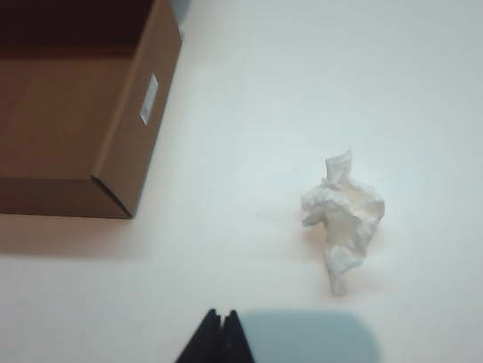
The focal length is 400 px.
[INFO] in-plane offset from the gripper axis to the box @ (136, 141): 8.5 centimetres left, 5.4 centimetres down
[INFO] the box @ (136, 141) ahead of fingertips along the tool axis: 19.6 centimetres
